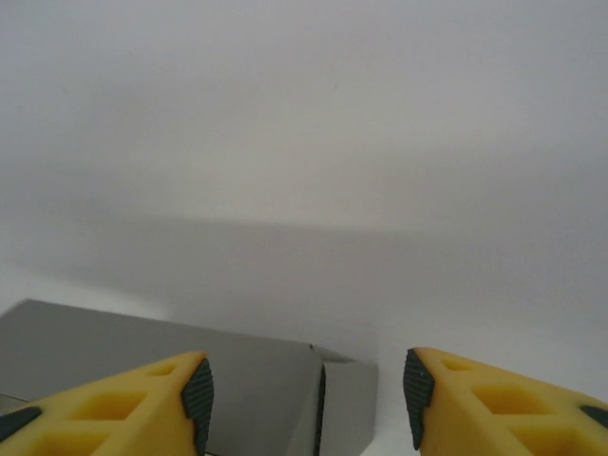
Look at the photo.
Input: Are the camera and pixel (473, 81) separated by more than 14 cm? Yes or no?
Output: Yes.
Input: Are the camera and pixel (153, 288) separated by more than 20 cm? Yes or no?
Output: Yes.
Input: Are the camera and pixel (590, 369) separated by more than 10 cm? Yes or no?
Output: Yes.
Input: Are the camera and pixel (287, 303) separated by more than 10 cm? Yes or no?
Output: Yes.
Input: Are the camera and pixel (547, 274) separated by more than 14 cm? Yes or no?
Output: Yes.
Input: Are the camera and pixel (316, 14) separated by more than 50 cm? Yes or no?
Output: No.
